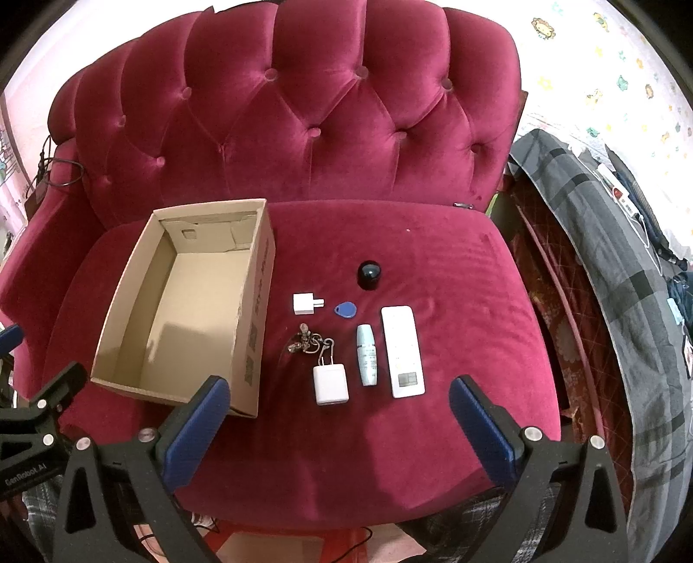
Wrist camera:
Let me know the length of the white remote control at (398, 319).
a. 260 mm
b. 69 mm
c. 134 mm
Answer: c
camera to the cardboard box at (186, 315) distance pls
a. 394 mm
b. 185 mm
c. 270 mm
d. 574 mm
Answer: a
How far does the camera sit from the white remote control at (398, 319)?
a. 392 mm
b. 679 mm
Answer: a
